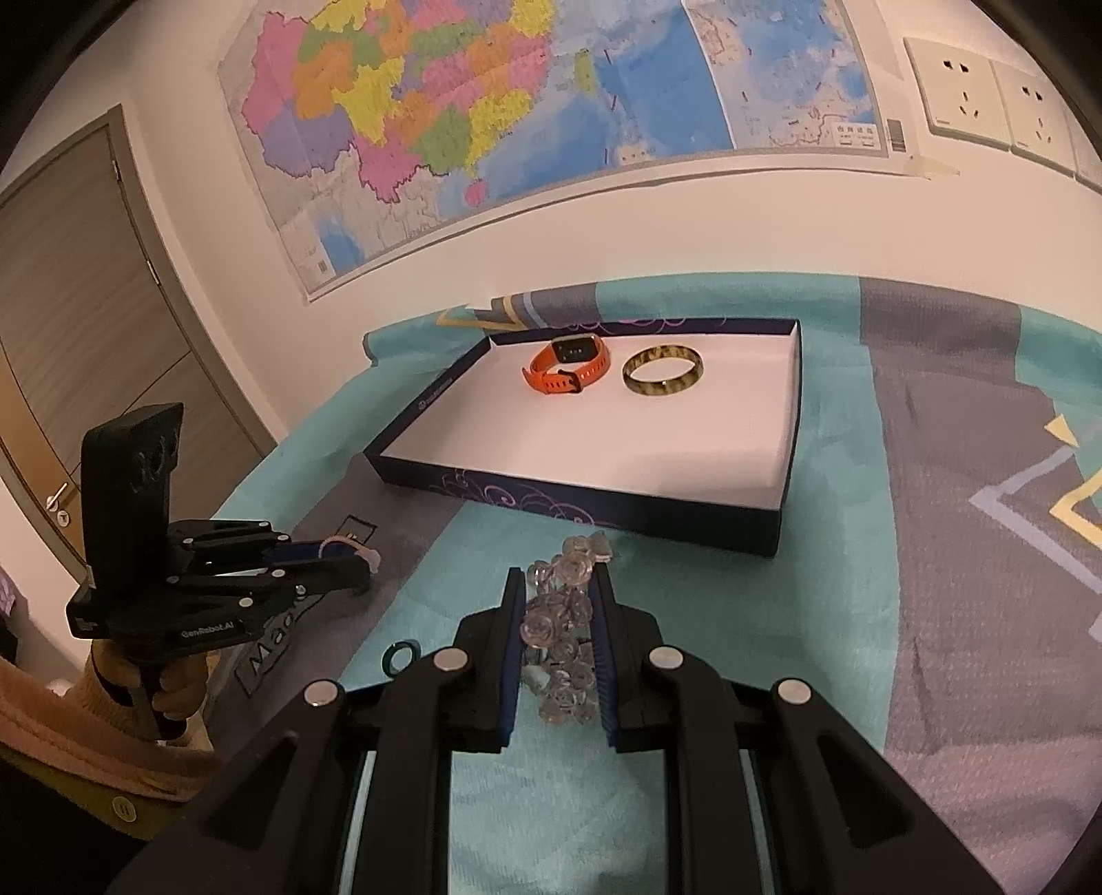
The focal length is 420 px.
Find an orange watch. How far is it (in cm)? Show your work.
Location: (587, 349)
Edges: (533, 388), (602, 341)
Apparent span = √((602 − 533)² + (388 − 341)²) = 83 px
Real span ≈ 7.2 cm
Depth = focal length × real span ÷ apparent span = 420 × 7.2 ÷ 83 = 36.4 cm
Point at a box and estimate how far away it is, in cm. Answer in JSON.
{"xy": [694, 464], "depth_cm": 23.2}
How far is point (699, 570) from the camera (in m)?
0.183
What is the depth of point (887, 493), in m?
0.167
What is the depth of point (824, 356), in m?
0.260
